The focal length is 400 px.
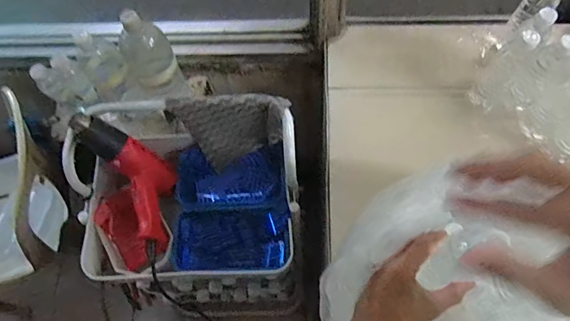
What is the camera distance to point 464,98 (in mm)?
787

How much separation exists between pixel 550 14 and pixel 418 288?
54.7cm

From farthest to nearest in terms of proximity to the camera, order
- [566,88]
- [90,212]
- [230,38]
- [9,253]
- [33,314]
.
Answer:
[33,314] > [9,253] > [230,38] > [90,212] > [566,88]

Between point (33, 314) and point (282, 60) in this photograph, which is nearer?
point (282, 60)

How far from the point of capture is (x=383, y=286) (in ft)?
1.332

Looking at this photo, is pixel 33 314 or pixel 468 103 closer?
pixel 468 103

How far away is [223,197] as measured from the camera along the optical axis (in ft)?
2.805

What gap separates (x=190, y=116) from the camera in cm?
77.7

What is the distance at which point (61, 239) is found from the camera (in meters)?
1.133

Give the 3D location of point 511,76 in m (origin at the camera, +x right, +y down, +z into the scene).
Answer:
(0.424, -0.156, 0.740)

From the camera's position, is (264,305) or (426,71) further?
(264,305)

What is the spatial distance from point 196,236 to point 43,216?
573 millimetres

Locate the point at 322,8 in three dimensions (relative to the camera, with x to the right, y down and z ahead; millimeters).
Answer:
(75, -304, 792)

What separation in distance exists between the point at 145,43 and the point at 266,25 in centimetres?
32.7

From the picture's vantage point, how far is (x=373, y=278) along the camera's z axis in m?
0.408

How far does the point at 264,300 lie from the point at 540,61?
951mm

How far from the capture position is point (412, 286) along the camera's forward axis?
0.406 m

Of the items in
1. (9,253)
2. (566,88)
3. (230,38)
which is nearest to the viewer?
(566,88)

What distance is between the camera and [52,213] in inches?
44.32

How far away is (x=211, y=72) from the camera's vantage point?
98.6 centimetres

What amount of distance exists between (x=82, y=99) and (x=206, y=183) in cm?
31.7

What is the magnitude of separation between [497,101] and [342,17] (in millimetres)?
361

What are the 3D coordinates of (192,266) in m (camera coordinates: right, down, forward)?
(-0.180, 0.207, 0.769)
